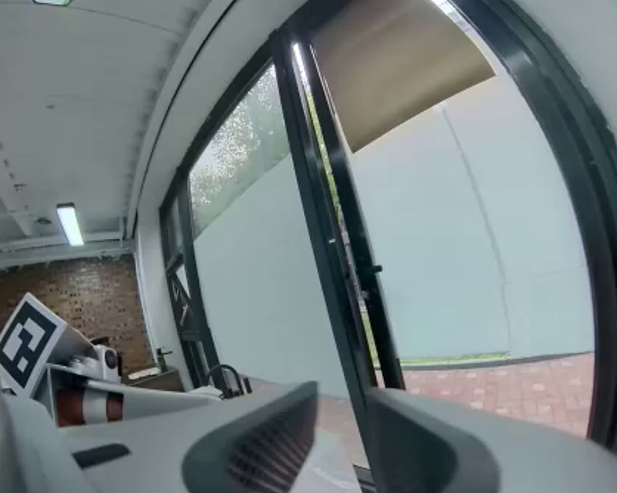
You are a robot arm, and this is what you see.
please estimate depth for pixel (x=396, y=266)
0.71 metres
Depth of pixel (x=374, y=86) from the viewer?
0.74 metres
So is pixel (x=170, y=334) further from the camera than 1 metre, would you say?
yes
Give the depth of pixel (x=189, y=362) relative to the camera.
2.39 metres
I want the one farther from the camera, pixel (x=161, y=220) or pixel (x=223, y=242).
pixel (x=161, y=220)
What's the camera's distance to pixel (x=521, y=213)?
0.43 metres
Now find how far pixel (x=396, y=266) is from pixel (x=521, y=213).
0.42 metres
